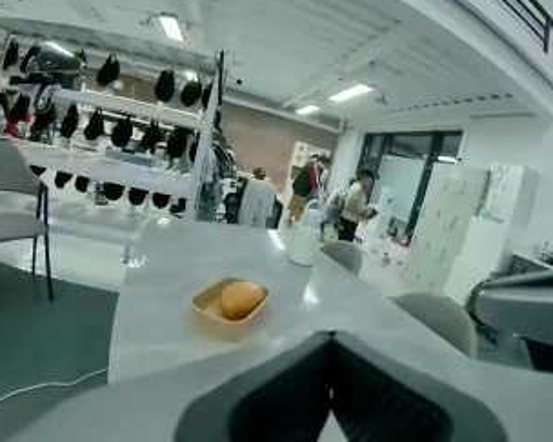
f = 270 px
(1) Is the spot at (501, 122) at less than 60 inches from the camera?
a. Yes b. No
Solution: b.
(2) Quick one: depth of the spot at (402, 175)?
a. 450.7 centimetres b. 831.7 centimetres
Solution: a.
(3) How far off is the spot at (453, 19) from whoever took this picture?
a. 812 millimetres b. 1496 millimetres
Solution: b.
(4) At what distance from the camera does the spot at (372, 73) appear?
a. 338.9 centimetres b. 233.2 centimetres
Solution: a.
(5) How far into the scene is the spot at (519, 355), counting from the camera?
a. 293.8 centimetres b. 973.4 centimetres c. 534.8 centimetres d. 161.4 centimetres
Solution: d.
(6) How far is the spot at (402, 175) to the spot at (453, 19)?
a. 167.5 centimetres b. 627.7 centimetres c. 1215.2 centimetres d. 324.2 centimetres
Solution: d.
